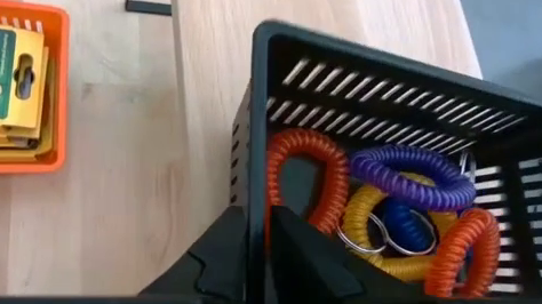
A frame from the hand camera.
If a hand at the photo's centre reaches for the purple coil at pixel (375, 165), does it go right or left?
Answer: Right.
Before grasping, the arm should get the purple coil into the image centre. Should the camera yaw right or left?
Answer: Right.
